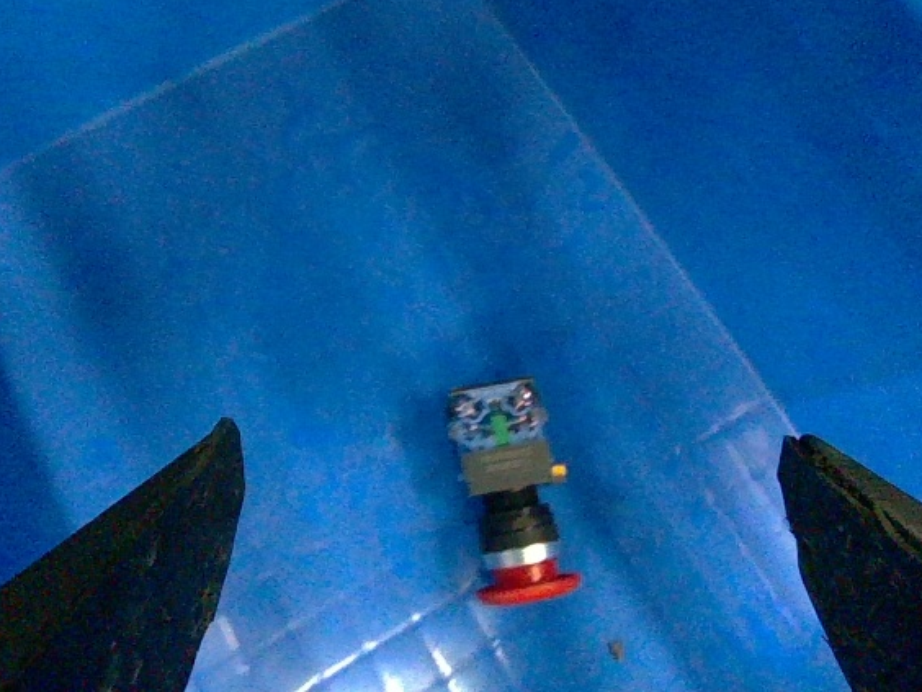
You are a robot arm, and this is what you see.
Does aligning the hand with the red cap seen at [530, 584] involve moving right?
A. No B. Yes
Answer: B
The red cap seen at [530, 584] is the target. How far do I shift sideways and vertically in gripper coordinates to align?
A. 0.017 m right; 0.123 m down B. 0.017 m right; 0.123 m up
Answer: A
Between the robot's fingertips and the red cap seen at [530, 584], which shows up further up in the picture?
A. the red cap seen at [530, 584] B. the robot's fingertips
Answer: B
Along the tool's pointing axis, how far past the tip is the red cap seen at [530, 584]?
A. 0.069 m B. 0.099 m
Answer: A
